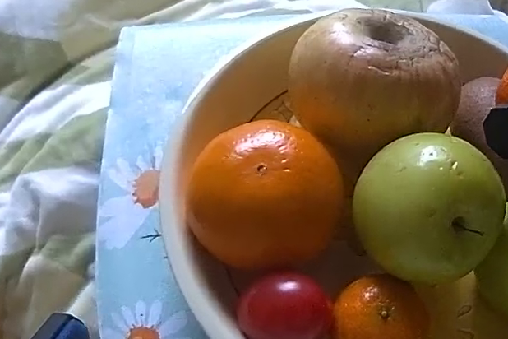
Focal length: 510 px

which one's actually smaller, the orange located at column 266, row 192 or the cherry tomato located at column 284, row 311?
the cherry tomato
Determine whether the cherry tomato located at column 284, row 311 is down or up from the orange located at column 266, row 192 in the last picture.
down
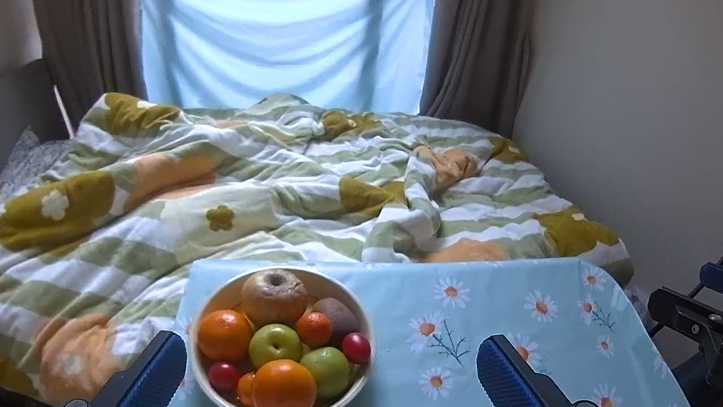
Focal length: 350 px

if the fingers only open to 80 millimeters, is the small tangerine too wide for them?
no
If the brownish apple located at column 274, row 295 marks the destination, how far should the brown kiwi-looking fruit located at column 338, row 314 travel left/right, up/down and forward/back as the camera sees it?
left: 65 millimeters; up: 23 millimeters; back: 19 millimeters
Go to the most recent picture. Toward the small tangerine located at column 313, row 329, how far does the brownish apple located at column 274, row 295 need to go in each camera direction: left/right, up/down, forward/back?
right: 41 millimeters; down: 31 millimeters; back: 13 millimeters
